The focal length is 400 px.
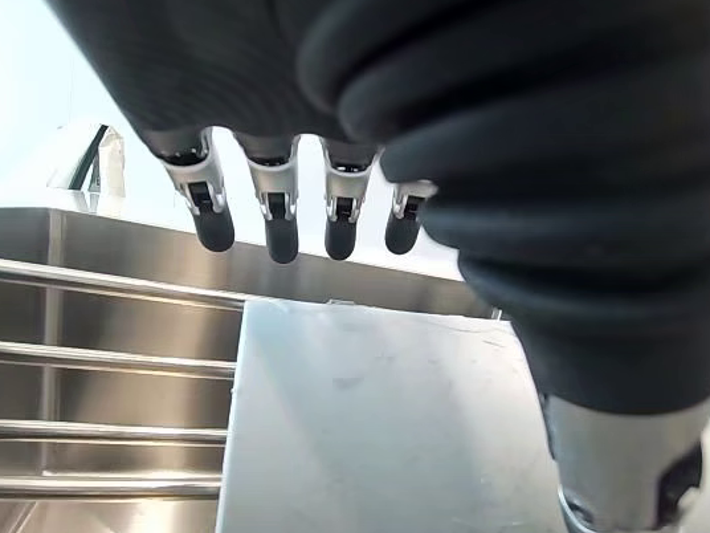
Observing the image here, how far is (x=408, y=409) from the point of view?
0.101 metres

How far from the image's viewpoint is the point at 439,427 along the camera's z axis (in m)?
0.100

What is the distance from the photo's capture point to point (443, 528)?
0.296ft

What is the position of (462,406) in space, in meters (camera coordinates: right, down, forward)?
(0.029, 0.037, 0.104)

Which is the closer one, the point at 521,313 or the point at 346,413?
the point at 521,313

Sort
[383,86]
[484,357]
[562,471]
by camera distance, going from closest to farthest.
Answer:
[383,86]
[562,471]
[484,357]

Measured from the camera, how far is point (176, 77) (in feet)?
0.261

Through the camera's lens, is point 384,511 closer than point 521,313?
No

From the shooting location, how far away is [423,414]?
0.331 feet

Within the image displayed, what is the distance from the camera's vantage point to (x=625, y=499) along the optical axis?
0.073 metres

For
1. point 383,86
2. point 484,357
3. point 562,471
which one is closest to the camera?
point 383,86

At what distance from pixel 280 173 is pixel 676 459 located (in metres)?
0.141

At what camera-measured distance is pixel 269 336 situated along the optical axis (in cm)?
10.1

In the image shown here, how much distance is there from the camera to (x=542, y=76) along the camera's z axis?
0.151ft

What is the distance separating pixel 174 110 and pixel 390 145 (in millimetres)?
50

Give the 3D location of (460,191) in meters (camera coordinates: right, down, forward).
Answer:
(0.017, -0.012, 0.063)

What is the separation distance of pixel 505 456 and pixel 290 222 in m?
0.127

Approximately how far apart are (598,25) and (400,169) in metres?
0.036

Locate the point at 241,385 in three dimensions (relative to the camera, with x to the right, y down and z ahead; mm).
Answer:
(-27, 28, 97)

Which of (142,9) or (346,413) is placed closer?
(142,9)

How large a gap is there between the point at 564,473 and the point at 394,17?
87mm

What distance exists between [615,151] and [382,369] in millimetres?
73

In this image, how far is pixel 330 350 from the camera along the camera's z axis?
10.2cm
